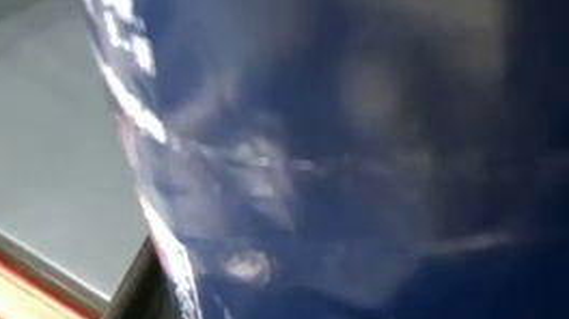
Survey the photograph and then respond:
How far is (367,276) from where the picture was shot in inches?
1.98

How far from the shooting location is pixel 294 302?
0.179ft

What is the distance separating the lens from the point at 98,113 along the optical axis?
0.361 meters

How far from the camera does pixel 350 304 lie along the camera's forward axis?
0.052 m

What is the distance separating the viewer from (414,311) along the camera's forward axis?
0.165 ft
